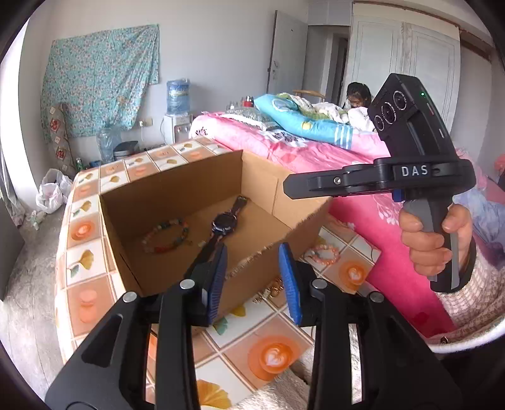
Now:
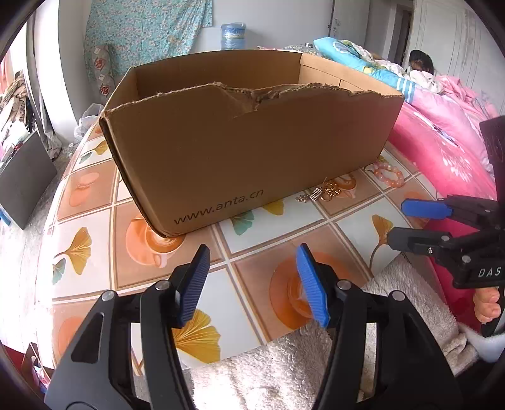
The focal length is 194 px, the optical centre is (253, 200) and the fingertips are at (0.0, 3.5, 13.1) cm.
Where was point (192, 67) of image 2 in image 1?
[148, 189]
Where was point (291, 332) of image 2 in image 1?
[269, 382]
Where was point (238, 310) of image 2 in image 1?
[233, 378]
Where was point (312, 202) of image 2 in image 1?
[264, 301]
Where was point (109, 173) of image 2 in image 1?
[105, 290]
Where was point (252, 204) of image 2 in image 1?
[223, 313]
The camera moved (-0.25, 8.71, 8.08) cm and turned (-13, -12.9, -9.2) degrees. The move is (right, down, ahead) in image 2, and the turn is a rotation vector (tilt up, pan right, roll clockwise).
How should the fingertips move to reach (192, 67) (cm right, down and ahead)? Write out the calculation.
Same point in image 1: (148, 189)
Lens distortion: too large to triangulate
Depth by eye ~ 22.9 cm
Right of the camera ~ -9.2 cm
Down from the camera ~ -19.9 cm
Offset = (right, down, depth) - fingertips = (-9.2, -19.9, 22.9) - (0.0, 3.5, 13.1) = (-9.2, -23.4, 9.8) cm
Would closing now pinch that exact spot? no
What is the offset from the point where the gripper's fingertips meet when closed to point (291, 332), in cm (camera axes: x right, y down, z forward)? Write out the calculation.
Same point in image 1: (269, 382)
Lens distortion: too large to triangulate
Depth by eye ~ 11.9 cm
Right of the camera ~ 2.8 cm
Down from the camera ~ 9.9 cm
Offset = (right, down, depth) - fingertips = (2.8, 9.9, 11.9) - (0.0, 3.5, 13.1) = (2.8, 6.4, -1.2) cm
Would closing now pinch that exact spot? no
